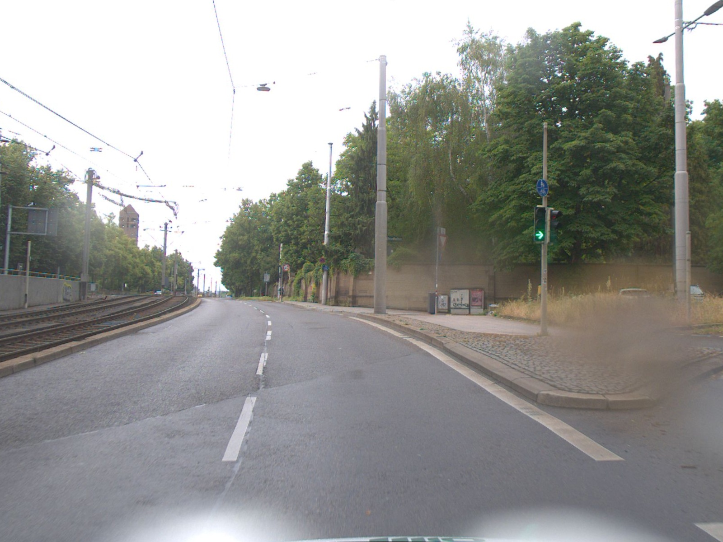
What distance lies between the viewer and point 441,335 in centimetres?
1496

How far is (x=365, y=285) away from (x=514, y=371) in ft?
119

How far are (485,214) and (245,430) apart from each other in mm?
34816

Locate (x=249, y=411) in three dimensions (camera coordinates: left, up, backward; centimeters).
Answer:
(120, -144, -791)

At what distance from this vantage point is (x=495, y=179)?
1640 inches

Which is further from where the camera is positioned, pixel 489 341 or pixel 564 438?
pixel 489 341

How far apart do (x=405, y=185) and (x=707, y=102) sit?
3229 cm

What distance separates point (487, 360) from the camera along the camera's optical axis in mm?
11216

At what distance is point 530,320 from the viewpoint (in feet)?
76.3

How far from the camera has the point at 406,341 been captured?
15266mm

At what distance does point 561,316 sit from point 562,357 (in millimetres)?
11644

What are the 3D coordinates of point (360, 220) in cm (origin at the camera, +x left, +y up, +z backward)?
(6, 310, -4688)

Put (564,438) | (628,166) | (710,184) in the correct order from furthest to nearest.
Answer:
(710,184) → (628,166) → (564,438)

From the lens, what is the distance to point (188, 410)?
26.3ft

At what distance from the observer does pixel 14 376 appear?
10372mm

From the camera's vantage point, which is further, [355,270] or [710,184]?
[710,184]

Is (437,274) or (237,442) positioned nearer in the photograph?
(237,442)

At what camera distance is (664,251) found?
49098mm

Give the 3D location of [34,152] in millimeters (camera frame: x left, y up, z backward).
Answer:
(31499, 10840, -71469)

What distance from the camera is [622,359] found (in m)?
10.7

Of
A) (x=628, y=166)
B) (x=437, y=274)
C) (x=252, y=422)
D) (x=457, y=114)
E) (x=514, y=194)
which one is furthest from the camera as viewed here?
(x=437, y=274)

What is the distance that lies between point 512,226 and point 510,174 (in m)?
4.13

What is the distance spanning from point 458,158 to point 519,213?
22.9 ft
